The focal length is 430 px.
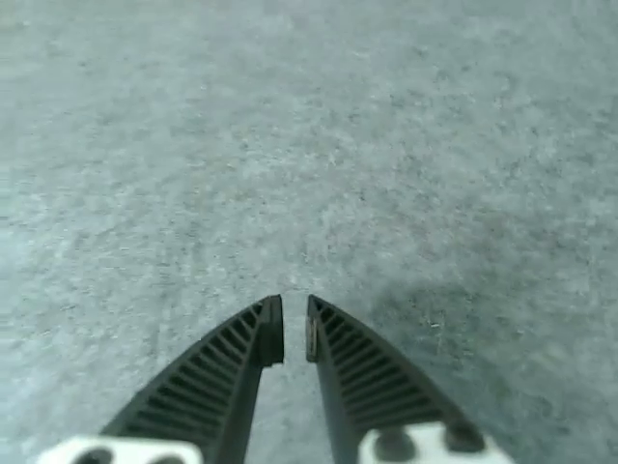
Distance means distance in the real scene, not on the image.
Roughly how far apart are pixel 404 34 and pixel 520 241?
173 mm

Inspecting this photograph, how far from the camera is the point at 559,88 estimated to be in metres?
0.263

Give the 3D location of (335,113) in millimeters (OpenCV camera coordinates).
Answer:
(18, -77, 281)

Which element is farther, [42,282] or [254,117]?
[254,117]

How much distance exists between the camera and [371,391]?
0.090 m

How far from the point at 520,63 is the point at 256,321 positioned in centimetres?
25.4

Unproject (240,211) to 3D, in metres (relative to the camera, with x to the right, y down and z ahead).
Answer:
(-0.039, -0.013, 0.255)

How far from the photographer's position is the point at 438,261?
0.221m

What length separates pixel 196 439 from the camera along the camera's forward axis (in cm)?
7.8

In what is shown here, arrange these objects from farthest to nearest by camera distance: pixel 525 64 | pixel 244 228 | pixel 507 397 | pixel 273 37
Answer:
pixel 273 37 > pixel 525 64 > pixel 244 228 > pixel 507 397

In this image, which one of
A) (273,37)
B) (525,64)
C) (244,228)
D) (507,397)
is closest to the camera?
(507,397)

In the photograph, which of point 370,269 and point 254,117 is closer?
point 370,269

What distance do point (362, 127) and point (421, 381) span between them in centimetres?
20.5

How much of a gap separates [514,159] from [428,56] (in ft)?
0.322

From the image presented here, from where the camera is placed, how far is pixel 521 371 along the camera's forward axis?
191mm

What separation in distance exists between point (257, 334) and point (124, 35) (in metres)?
0.339

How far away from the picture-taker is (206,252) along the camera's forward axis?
24.5cm

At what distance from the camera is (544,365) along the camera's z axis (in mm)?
190

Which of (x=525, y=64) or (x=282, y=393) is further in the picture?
(x=525, y=64)

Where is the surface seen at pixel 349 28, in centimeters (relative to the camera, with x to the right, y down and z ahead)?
(3.1, -14.9, 32.0)

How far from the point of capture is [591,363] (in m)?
0.188

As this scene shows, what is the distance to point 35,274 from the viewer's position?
10.07 inches

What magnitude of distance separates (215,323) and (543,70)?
0.248m
